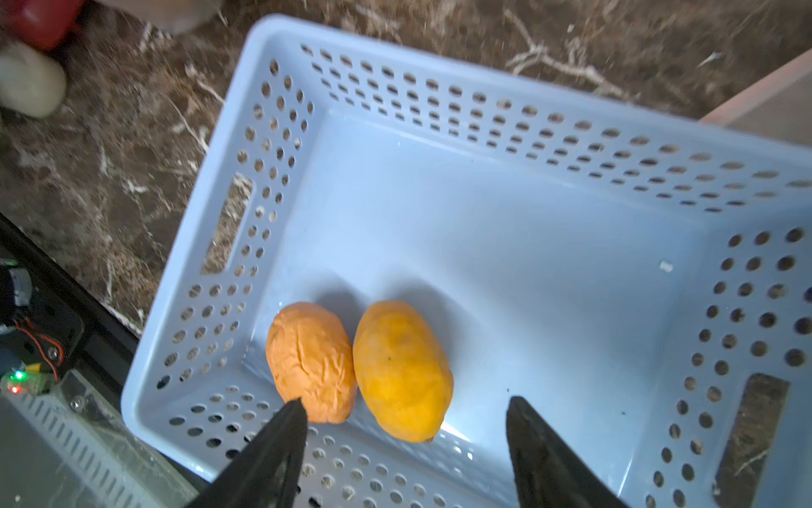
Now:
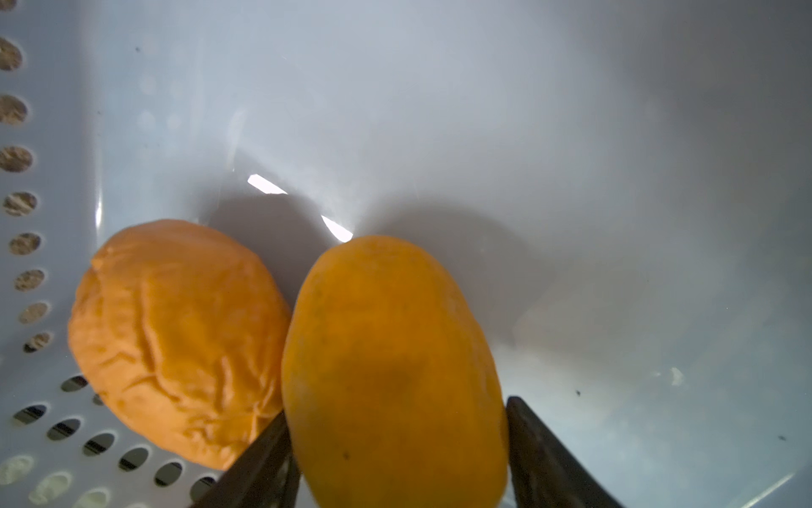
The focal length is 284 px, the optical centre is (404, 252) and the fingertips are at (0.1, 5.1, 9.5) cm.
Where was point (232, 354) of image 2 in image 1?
[328, 357]
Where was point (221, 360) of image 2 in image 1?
[324, 359]
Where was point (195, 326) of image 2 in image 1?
[315, 344]
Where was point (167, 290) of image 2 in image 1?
[306, 329]
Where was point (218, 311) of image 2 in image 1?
[323, 338]
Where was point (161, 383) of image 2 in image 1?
[303, 366]
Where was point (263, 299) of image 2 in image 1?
[338, 335]
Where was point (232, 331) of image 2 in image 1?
[328, 347]
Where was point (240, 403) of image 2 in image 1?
[330, 380]
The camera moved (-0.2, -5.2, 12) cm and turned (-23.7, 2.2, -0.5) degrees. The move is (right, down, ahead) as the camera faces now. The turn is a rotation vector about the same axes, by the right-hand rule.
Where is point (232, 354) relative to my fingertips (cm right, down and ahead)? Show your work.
Match in image 1: (328, 357)
Lens distortion: small, but non-square pixels can throw off triangulation
Estimated depth ≈ 8.5 cm
Right of the camera ≈ -5.2 cm
Down from the camera ≈ 2.9 cm
From the fingertips = (right, down, depth) - fingertips = (-5.2, 2.9, 8.5) - (0.1, 5.1, 9.5) = (-5.3, -2.2, -1.0) cm
Would the fingertips close on that exact spot? no
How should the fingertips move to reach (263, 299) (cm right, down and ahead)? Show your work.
Match in image 1: (338, 335)
Lens distortion: small, but non-square pixels can throw off triangulation
Estimated depth ≈ 9.5 cm
Right of the camera = (x - centre x) × depth / focal length = (263 - 404) × 9.5 / 284 = -4.7 cm
Down from the camera = (y - centre y) × depth / focal length = (299 - 252) × 9.5 / 284 = 1.6 cm
From the fingertips = (right, down, depth) - fingertips = (-4.7, 1.6, 9.5) - (0.1, 5.1, 9.5) = (-4.8, -3.5, 0.0) cm
Would the fingertips close on that exact spot? no
